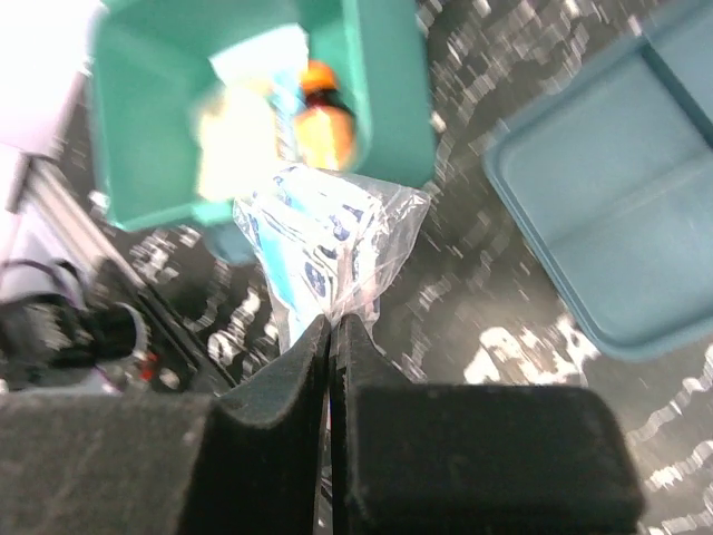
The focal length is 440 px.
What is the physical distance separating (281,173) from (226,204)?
11.1cm

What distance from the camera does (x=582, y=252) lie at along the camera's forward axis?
0.28 m

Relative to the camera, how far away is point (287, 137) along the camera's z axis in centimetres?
34.8

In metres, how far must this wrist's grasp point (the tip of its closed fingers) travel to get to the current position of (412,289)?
0.19

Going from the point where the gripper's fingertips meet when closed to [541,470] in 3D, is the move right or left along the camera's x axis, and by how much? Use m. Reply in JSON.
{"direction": "right", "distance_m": 0.021}

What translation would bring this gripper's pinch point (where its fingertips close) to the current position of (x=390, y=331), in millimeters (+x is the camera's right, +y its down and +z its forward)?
(34, 30, 196)

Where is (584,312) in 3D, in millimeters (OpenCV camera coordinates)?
(143, 26, 274)

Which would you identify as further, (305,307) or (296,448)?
(305,307)

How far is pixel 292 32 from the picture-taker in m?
0.35

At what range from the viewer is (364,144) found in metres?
0.21

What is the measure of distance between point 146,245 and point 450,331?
0.35 metres

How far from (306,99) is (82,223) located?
384 mm

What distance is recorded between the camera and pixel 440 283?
32.4 centimetres

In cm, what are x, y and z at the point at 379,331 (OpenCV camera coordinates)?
(1.8, 4.8, 35.0)

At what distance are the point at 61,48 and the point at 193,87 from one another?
286mm

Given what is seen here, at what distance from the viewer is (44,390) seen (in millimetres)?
386

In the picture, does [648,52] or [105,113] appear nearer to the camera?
[648,52]

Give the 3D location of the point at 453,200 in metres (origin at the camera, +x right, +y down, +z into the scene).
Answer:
(0.070, -0.051, 0.315)

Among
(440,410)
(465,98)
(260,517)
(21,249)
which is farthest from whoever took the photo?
(21,249)

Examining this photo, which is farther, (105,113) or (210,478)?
(105,113)

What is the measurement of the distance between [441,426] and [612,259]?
0.28 m

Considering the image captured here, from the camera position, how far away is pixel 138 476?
0.097ft

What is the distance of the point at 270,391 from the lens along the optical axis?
7.9 cm

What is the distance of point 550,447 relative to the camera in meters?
0.03

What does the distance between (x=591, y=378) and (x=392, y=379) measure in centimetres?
24.5

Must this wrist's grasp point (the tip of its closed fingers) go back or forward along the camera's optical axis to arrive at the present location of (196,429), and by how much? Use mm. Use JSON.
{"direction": "back", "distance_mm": 116}

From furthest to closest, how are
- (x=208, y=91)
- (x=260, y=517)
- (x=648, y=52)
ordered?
1. (x=208, y=91)
2. (x=648, y=52)
3. (x=260, y=517)
